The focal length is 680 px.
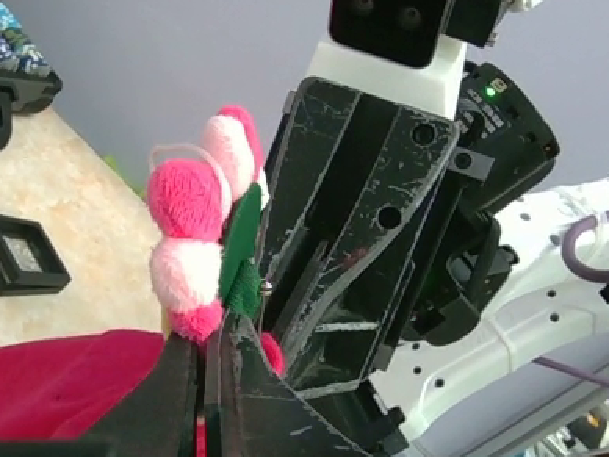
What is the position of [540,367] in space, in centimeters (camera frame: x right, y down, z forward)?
(29.4, 17.6, 89.4)

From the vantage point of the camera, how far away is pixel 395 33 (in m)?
0.253

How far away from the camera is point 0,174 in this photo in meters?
0.642

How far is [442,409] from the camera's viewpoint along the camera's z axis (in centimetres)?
55.8

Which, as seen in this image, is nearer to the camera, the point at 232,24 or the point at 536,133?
the point at 536,133

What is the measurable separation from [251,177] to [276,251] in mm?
77

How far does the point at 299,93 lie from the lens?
0.248 meters

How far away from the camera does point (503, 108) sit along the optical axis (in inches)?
12.57

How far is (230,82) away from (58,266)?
13.87 inches

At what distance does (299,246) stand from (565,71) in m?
0.630

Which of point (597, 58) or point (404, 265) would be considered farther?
point (597, 58)

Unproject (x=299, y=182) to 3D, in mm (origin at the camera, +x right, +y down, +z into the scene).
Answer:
(-2, -16, 235)

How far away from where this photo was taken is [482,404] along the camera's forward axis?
920 millimetres

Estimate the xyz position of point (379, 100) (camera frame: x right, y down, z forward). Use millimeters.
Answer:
(26, -46, 250)

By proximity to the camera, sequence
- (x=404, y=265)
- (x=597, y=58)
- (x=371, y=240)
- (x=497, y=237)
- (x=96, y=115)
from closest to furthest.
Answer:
(x=371, y=240) → (x=404, y=265) → (x=497, y=237) → (x=597, y=58) → (x=96, y=115)

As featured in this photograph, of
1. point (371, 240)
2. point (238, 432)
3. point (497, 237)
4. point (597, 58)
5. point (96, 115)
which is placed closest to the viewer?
point (238, 432)

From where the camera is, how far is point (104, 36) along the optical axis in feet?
2.745

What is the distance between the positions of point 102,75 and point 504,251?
24.26 inches

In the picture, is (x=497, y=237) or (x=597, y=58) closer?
(x=497, y=237)

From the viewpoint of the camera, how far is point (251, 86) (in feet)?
2.719

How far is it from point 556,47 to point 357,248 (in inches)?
24.92

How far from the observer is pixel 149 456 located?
0.260ft
